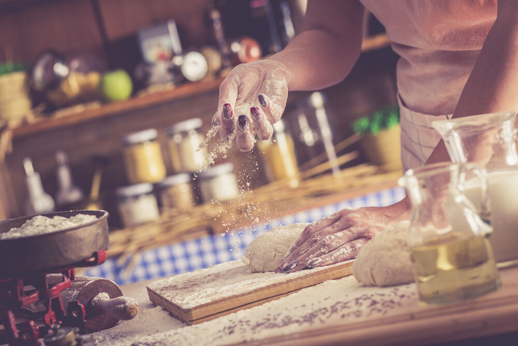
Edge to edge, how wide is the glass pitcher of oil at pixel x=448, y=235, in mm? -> 106 mm
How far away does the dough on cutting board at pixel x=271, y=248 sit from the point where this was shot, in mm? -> 1425 mm
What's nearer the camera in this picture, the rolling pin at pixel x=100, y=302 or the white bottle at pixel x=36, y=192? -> the rolling pin
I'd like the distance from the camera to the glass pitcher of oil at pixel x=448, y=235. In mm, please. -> 1143 mm
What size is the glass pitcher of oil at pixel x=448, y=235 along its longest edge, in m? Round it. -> 0.18 m
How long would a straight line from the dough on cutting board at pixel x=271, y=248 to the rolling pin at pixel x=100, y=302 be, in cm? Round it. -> 28 cm
